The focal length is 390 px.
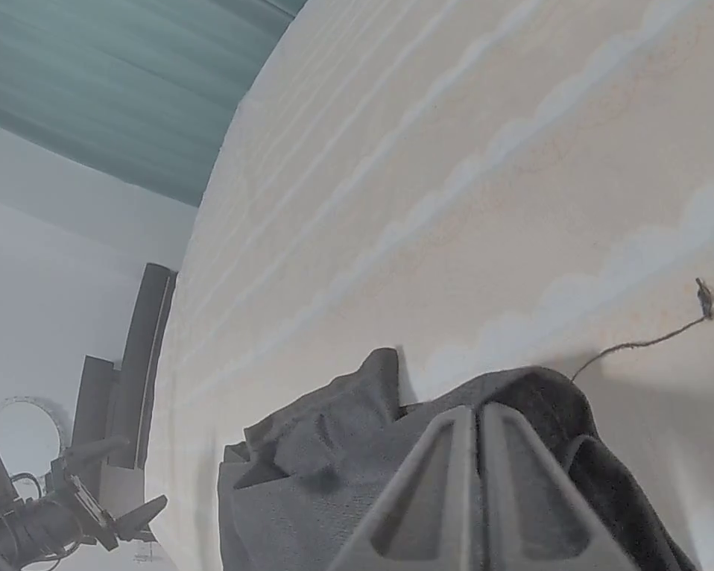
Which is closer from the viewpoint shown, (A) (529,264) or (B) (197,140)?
(A) (529,264)

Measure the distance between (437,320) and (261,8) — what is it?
174.1cm

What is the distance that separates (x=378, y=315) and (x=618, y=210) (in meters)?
0.13

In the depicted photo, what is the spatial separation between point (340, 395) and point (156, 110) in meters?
2.25

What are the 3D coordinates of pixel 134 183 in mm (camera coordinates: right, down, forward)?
(-1508, -609, 2455)

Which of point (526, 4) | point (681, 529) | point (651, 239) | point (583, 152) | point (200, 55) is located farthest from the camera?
point (200, 55)

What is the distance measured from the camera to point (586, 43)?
11.8cm

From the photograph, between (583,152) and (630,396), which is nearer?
(630,396)

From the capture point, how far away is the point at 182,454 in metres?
0.60

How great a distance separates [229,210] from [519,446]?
72.1 cm

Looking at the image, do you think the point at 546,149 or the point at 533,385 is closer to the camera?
the point at 533,385

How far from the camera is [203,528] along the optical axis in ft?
1.43

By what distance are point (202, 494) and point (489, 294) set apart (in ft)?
1.54

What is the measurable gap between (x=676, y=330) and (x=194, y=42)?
2.01 meters

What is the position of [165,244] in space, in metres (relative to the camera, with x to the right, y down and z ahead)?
(-1.253, -0.223, 2.493)

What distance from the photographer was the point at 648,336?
0.09 meters

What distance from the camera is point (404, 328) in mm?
183

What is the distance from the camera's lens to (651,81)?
92 millimetres

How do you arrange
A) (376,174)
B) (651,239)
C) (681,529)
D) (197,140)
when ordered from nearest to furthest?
(681,529), (651,239), (376,174), (197,140)

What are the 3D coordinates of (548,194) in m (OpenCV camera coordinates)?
(0.068, -0.032, 0.125)

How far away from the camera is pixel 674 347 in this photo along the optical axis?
7.9 cm

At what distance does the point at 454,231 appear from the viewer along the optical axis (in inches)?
6.59

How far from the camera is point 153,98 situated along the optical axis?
72.22 inches
